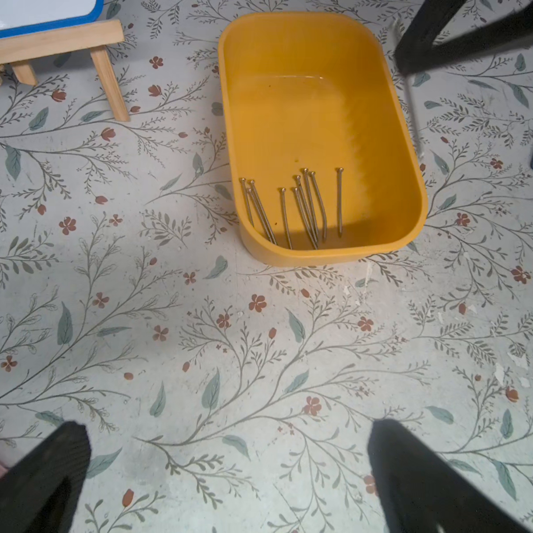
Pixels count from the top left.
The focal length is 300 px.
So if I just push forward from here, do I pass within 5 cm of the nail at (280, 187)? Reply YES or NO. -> NO
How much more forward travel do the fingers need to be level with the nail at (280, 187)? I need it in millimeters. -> 255 mm ahead.
